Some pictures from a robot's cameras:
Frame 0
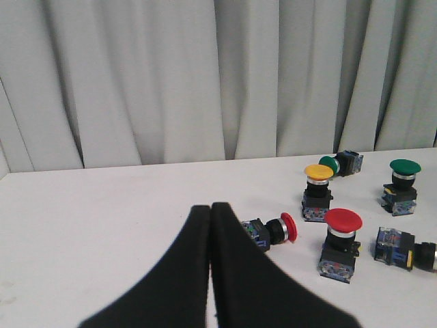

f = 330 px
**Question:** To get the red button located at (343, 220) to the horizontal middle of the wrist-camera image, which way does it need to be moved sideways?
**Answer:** left

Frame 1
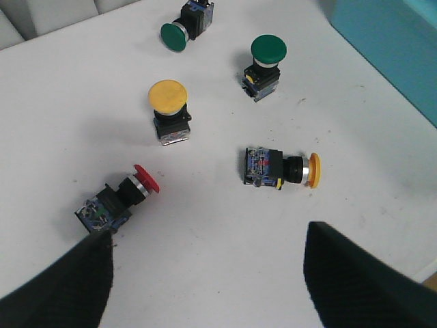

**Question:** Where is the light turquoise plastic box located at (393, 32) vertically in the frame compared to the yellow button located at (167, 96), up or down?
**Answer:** up

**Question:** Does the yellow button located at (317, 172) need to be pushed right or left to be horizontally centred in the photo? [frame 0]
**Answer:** left

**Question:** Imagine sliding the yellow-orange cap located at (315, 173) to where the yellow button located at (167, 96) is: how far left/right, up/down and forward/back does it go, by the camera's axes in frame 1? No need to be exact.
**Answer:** left by 15 cm, up by 8 cm and back by 2 cm

